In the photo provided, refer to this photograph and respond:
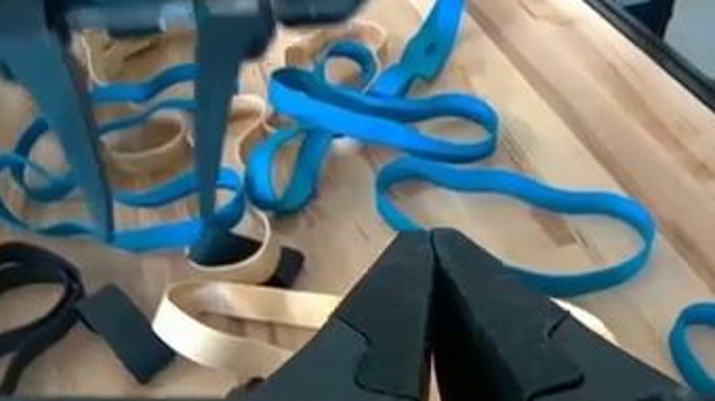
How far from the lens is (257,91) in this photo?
459 millimetres

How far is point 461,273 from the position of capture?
3.46 inches

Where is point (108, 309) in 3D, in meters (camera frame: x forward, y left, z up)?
(0.329, 0.118, -0.051)

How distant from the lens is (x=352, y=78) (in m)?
0.460

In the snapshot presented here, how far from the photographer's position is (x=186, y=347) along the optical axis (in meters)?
0.302

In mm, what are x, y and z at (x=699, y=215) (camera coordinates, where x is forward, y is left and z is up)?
(365, -185, -8)

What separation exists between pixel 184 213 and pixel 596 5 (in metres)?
0.358

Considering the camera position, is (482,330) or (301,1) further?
(301,1)

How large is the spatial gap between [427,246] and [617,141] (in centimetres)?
34.8

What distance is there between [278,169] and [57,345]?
145 millimetres

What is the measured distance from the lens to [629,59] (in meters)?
0.468

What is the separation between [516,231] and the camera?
36.5 cm

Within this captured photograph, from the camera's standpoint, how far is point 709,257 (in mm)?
346

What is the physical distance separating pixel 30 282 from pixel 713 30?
2.148 meters

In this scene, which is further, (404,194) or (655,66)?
(655,66)

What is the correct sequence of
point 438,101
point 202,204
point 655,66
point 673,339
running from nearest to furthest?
point 202,204 → point 673,339 → point 438,101 → point 655,66

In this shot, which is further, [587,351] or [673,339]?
[673,339]

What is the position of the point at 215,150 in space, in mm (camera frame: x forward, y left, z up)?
(258, 53, 19)

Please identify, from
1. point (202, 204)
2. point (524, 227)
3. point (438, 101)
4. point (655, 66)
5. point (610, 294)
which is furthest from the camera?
point (655, 66)

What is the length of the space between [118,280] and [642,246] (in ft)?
0.889

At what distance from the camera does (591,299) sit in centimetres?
33.3

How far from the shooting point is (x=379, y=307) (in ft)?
0.254

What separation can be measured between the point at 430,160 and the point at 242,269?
0.128 metres
